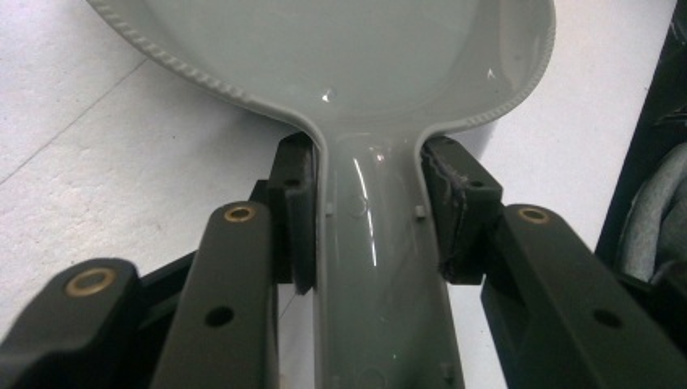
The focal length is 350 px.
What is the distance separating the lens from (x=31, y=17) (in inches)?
4.69

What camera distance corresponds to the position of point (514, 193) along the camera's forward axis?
15.7 centimetres

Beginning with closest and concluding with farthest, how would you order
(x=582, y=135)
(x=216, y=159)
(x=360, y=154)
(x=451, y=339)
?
(x=451, y=339) < (x=360, y=154) < (x=216, y=159) < (x=582, y=135)

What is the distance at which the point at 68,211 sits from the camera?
108 millimetres

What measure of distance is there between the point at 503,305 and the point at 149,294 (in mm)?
73

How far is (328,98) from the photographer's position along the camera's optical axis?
135 mm

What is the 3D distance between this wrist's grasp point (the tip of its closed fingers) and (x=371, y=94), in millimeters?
49

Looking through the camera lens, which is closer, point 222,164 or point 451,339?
point 451,339

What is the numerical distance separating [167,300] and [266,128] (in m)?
0.075

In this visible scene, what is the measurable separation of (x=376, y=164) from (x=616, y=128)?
164 mm

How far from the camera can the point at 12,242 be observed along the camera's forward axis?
4.01 inches

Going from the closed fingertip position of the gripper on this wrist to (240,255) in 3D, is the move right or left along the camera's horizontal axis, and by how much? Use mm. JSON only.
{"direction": "left", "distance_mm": 24}

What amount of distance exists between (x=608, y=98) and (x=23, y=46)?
262 millimetres

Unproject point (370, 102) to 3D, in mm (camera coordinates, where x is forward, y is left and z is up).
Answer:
(139, -10, 36)

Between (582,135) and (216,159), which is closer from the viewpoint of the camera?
(216,159)

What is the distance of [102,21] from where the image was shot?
0.412 ft

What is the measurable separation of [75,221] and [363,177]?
0.090m

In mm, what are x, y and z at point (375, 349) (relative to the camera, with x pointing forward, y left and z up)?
(78, -7, -34)

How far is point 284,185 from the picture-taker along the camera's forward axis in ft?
0.267

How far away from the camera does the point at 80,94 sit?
11.8 centimetres

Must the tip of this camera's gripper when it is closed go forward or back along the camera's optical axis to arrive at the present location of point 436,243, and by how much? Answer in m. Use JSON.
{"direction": "back", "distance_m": 0.017}

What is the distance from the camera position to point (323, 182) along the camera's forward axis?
93mm

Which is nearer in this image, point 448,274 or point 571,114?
point 448,274

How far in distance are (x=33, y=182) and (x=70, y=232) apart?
0.019 m

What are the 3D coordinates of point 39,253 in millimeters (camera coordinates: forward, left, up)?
(103, 90, -17)

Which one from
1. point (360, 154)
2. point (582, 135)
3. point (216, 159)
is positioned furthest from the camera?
point (582, 135)

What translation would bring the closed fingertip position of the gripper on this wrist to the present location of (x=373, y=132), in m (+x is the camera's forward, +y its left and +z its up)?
(0.001, -0.004, 0.015)
